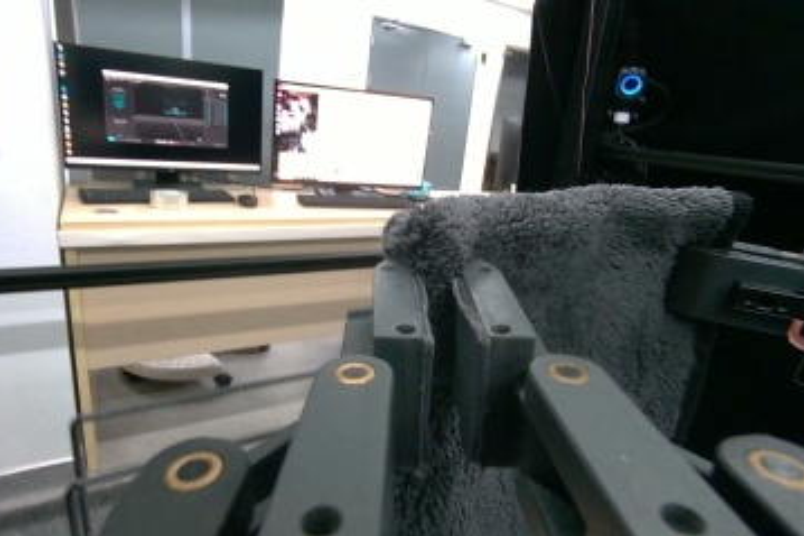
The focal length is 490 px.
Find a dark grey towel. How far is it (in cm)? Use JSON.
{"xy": [583, 243], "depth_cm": 15.1}
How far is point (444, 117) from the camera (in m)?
5.138
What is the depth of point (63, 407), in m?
1.270
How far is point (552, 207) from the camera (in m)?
0.139
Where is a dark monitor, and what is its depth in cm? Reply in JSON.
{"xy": [160, 113], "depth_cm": 154.9}
